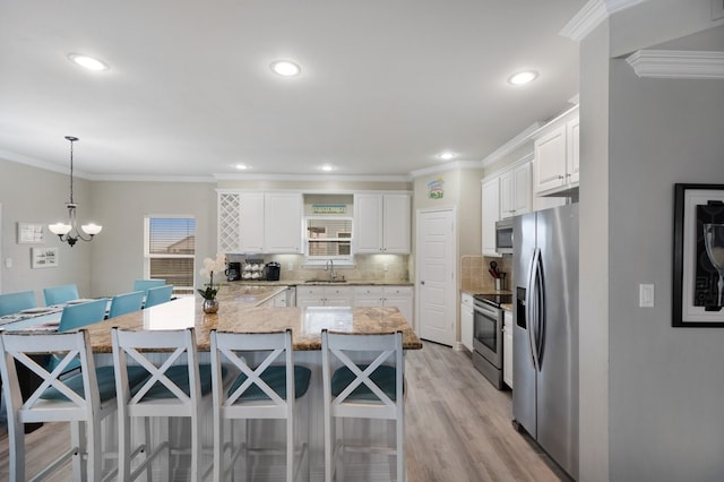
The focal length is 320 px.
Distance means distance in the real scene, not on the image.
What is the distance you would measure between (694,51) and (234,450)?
10.7 feet

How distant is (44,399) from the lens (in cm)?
162

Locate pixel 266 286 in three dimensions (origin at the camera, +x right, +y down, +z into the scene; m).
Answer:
(-1.47, 0.70, 4.93)

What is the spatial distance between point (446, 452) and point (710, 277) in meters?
1.89

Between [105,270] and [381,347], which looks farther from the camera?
[105,270]

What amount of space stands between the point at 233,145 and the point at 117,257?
11.7 ft

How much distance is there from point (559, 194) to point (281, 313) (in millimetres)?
2419

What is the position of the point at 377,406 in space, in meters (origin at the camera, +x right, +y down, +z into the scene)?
(0.08, 0.83, 1.60)

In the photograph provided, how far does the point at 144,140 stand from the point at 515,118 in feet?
13.5

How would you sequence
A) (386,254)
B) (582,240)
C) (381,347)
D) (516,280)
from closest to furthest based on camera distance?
(381,347) < (582,240) < (516,280) < (386,254)

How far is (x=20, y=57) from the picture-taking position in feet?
6.83

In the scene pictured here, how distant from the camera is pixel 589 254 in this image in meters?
1.76

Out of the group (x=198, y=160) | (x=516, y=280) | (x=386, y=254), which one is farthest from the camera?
(x=386, y=254)

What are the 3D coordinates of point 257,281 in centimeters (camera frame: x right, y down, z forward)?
(-178, 68, 545)

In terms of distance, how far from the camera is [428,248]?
4957 millimetres

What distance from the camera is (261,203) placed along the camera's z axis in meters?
5.42

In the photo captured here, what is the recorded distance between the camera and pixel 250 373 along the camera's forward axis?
155 cm

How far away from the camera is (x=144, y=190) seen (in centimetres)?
568

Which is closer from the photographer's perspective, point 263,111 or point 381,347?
point 381,347

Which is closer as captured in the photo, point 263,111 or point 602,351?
point 602,351

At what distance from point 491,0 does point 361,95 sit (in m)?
1.20

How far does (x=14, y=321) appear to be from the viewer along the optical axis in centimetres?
284

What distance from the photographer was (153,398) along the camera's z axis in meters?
1.64
